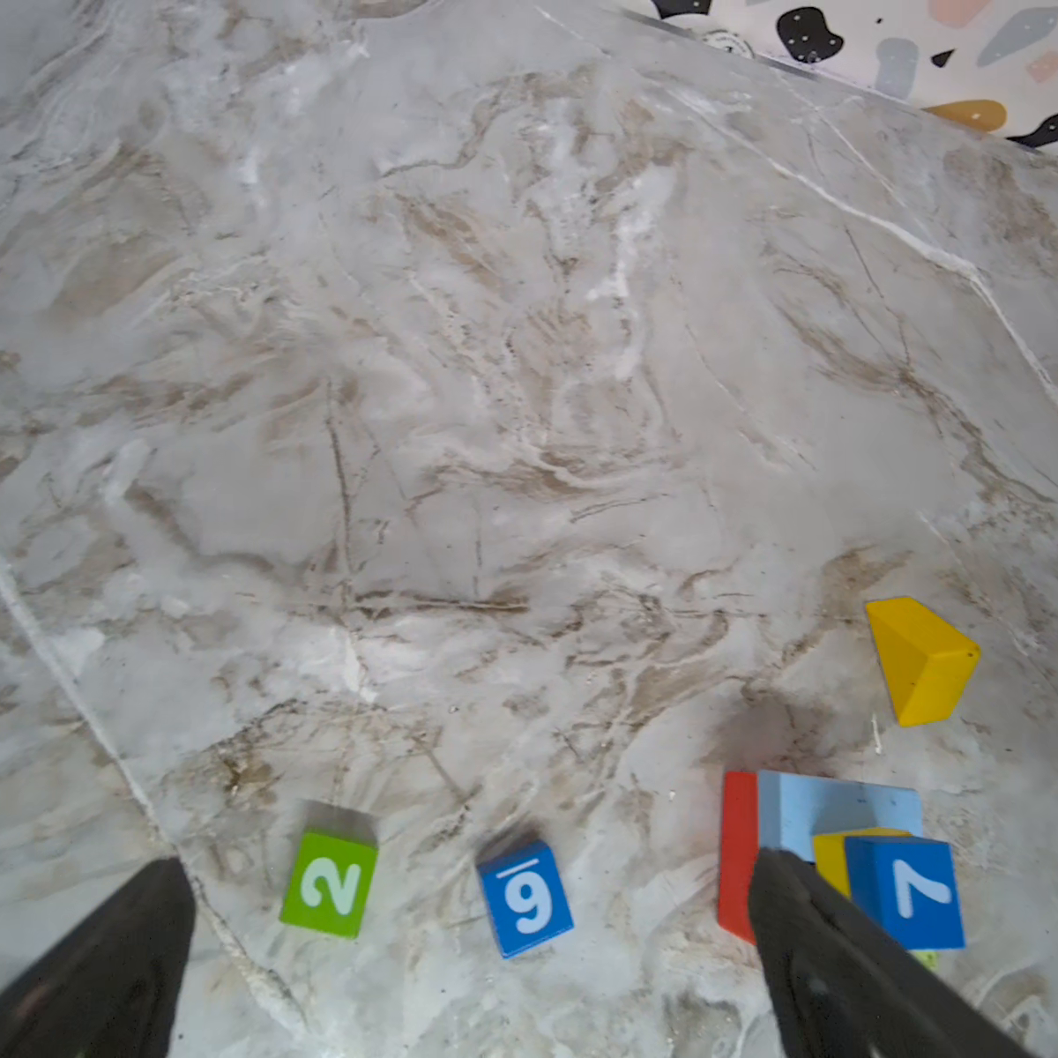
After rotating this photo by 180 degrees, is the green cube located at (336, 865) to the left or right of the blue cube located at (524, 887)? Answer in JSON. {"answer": "right"}
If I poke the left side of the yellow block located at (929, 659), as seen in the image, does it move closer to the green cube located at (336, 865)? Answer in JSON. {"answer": "no"}
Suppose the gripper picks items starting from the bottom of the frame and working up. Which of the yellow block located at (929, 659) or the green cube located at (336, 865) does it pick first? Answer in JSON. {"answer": "the green cube"}
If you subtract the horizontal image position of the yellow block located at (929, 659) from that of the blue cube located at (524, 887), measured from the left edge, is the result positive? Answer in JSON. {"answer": "no"}
